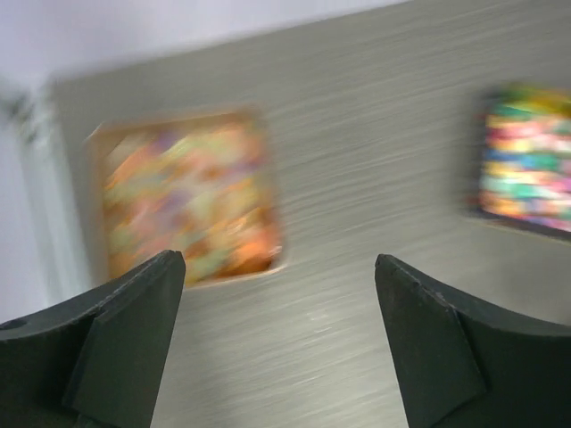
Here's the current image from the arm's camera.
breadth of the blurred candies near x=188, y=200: 20cm.
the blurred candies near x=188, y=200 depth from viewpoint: 42cm.
